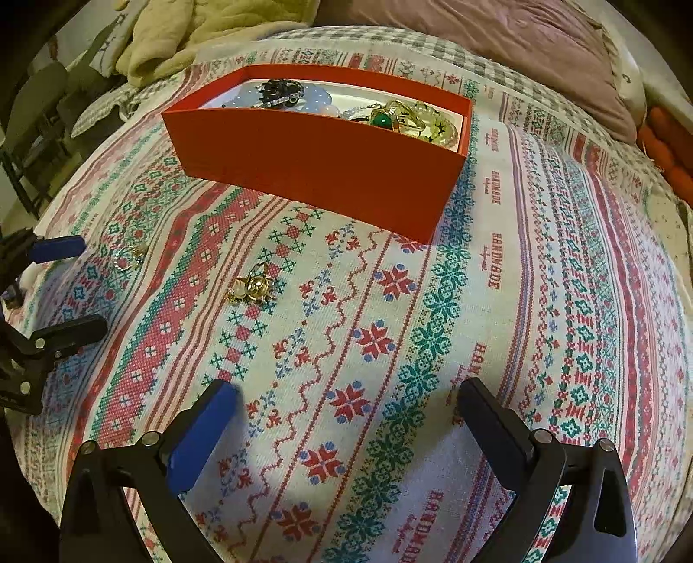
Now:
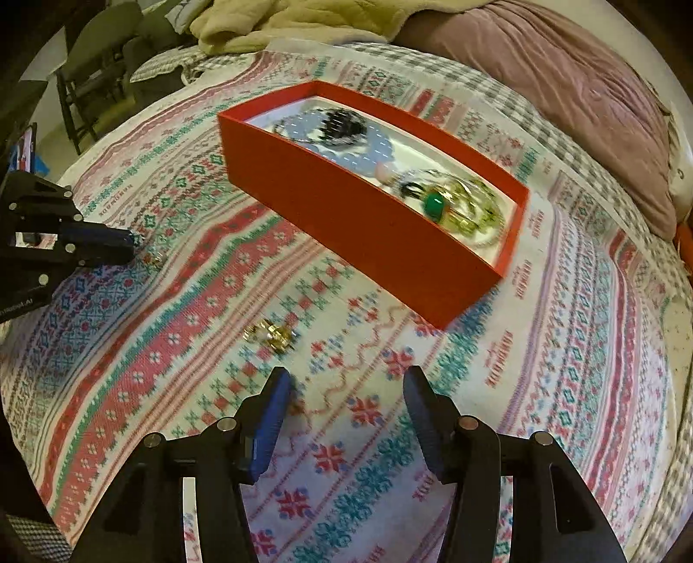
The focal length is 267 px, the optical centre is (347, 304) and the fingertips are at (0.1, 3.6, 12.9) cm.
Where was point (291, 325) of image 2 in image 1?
[274, 276]
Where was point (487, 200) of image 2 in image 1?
[435, 117]
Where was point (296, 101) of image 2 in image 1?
[233, 87]
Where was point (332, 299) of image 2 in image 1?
[309, 240]
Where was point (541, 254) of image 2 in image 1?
[506, 164]
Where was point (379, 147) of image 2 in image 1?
[318, 98]
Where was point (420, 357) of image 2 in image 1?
[414, 272]
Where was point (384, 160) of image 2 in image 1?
[326, 106]
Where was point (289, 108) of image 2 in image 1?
[227, 95]
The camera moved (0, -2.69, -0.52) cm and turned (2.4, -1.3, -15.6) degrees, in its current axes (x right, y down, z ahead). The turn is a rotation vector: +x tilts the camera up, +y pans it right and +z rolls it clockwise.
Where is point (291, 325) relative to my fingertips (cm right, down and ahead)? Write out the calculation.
Same point in image 1: (274, 276)
Lens distortion: small
With the camera's turn undone = (274, 276) rotated by (-2.4, 1.3, 15.6) degrees = (289, 270)
Shift in y = 270 − 325 = -55 px
Pixels from centre = 270 − 304 = -34 px
Depth = (focal length × move down − pixels from centre × move ahead) / shift = (267 × (-2.69) − (-34) × (-0.52)) / (-55) = (-718.23 − 17.68) / (-55) = -735.91 / (-55) = 13.4 cm
Right of the camera = (x − centre x) × depth / focal length = (291 − 347) × 13.4 / 267 = -2.8 cm
Down from the camera = (y − centre y) × depth / focal length = (325 − 304) × 13.4 / 267 = 1.1 cm
Offset = (right, down, depth) − fingertips = (-2.8, 1.1, 13.4) − (0.1, 3.6, 12.9) = (-2.9, -2.5, 0.5) cm
Would closing now pinch that exact spot? no
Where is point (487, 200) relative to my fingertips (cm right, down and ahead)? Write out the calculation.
Same point in image 1: (435, 117)
Lens distortion: too large to triangulate
Estimated depth ≈ 13.2 cm
Right of the camera ≈ 8.2 cm
Down from the camera ≈ -6.0 cm
Offset = (right, down, depth) − fingertips = (8.2, -6.0, 13.2) − (0.1, 3.6, 12.9) = (8.1, -9.6, 0.3) cm
Would closing now pinch that exact spot? no
